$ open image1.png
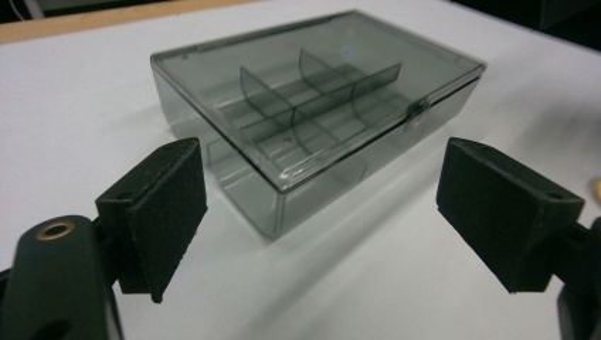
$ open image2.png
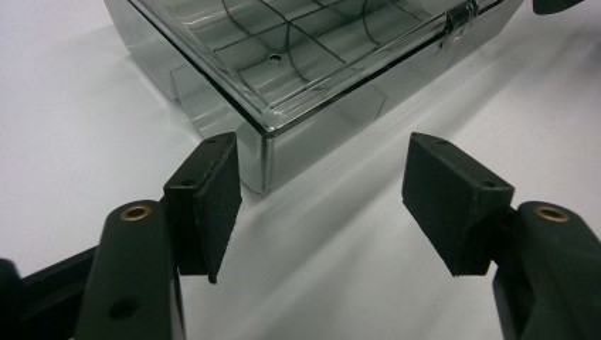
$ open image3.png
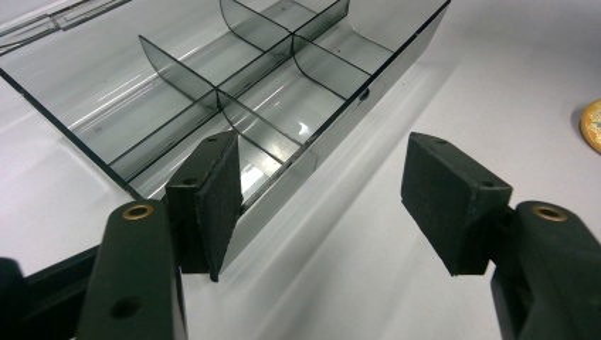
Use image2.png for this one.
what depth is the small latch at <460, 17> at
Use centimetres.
12.1 cm
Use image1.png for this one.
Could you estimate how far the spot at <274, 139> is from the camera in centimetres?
20.2 cm
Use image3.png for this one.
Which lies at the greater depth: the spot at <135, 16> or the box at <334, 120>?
the spot at <135, 16>
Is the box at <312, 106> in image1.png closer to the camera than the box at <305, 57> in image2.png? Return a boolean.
false
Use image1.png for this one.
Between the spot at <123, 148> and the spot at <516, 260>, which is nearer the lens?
the spot at <516, 260>
